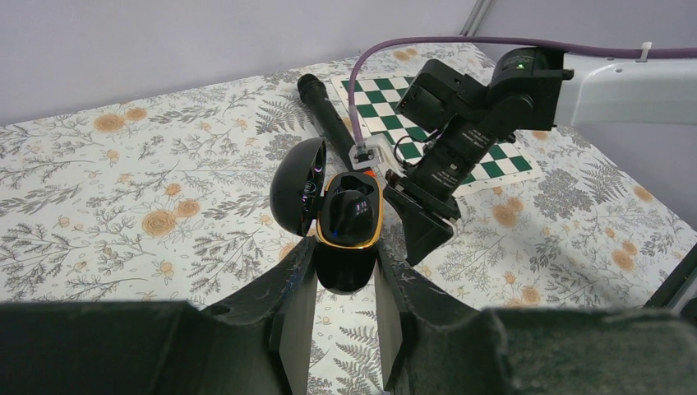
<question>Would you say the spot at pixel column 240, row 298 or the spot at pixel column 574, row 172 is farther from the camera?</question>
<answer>spot at pixel column 574, row 172</answer>
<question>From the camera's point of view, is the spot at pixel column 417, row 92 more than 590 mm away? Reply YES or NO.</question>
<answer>NO</answer>
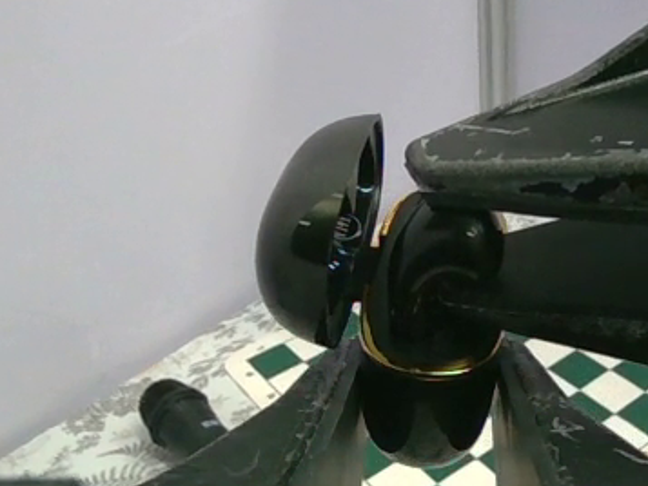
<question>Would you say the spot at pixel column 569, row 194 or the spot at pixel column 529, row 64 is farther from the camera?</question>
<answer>spot at pixel column 529, row 64</answer>
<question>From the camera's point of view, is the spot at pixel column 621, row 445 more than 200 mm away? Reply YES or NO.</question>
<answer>NO</answer>
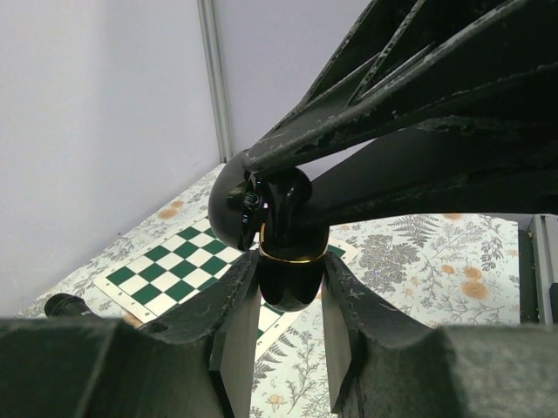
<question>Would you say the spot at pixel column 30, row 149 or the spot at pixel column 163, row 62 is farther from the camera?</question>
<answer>spot at pixel column 163, row 62</answer>
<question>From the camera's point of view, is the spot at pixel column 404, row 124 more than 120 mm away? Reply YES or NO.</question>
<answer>NO</answer>
